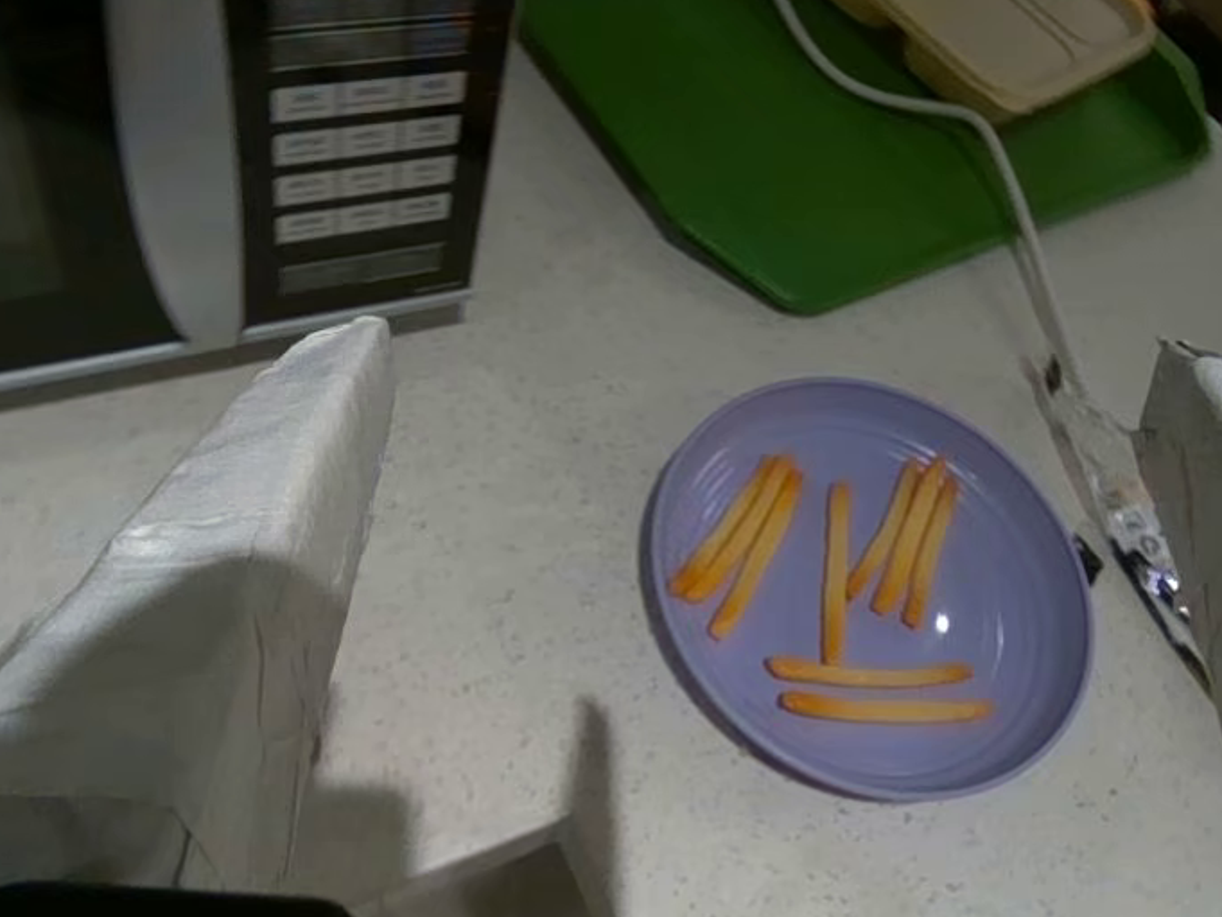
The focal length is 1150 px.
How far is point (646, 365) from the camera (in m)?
0.526
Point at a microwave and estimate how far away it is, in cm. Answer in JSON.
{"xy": [8, 60], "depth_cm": 33.3}
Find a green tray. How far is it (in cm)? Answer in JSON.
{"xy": [822, 189], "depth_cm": 59.2}
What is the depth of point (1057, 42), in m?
0.635
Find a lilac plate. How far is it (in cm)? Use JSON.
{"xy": [1005, 625], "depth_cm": 50.2}
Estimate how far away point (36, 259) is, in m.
0.394
